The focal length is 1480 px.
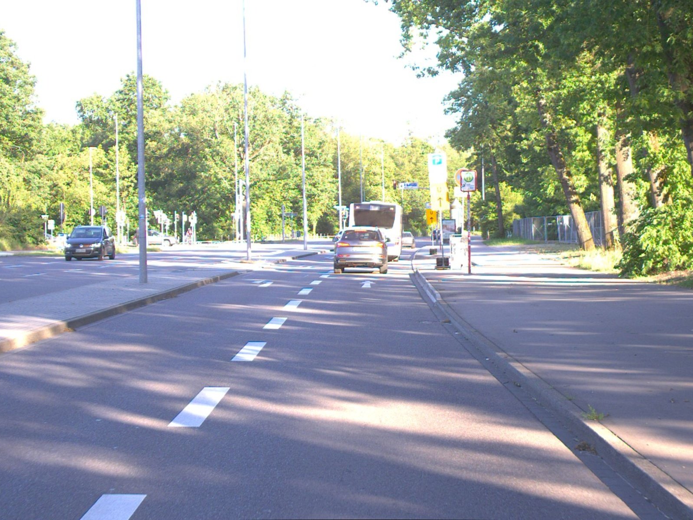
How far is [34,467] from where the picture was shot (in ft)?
30.9

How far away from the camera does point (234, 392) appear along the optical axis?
13.8 metres

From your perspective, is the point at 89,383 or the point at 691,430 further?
the point at 89,383

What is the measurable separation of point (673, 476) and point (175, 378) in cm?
740

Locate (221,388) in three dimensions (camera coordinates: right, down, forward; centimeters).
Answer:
(-119, 122, 1421)

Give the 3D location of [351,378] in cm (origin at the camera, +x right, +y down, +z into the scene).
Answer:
(4, 121, 1530)

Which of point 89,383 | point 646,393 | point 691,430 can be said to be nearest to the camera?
point 691,430

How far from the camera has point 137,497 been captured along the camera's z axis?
8.43 m

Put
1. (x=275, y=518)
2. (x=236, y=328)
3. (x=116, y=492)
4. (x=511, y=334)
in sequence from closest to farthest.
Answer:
(x=275, y=518), (x=116, y=492), (x=511, y=334), (x=236, y=328)

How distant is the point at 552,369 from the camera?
15.0 m

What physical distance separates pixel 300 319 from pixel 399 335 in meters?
3.91

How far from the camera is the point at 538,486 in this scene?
9085mm

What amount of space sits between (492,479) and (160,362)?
26.6 feet

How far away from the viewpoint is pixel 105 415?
12.3 meters

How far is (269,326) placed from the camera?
22613mm

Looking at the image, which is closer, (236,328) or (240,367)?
(240,367)

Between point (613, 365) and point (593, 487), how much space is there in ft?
20.3

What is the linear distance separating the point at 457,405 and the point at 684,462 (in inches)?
157

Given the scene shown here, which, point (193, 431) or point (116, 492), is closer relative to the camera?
point (116, 492)

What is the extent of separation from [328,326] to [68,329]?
160 inches

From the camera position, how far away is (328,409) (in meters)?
12.7

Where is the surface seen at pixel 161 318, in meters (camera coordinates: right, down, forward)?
(-3.01, 0.95, 24.14)

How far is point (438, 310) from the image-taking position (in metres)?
27.7
